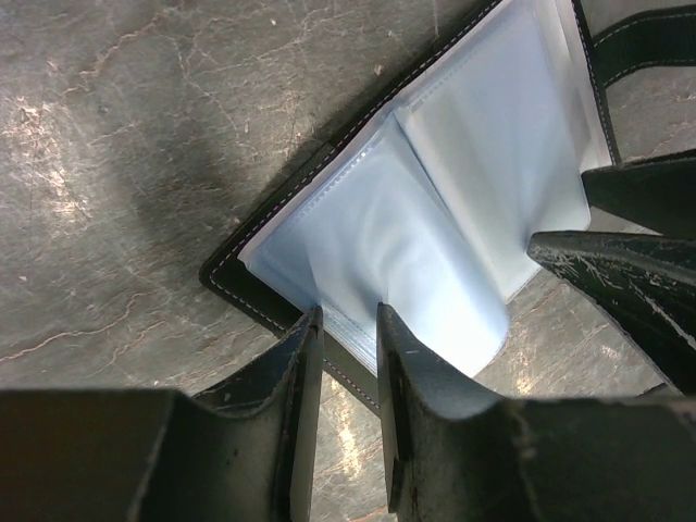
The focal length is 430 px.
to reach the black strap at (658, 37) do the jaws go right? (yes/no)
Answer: yes
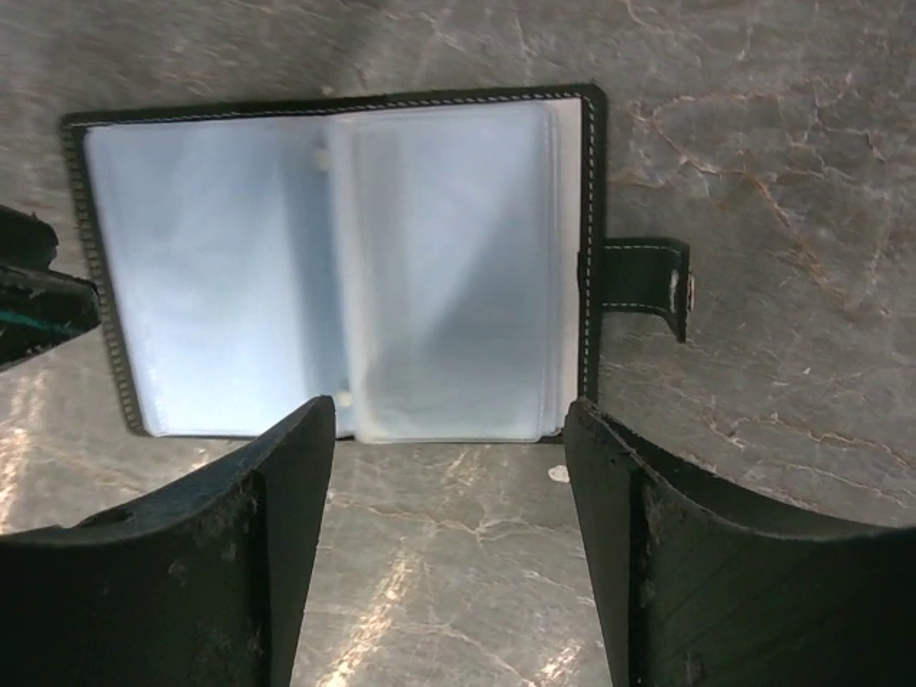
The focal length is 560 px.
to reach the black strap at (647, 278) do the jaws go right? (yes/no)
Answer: yes
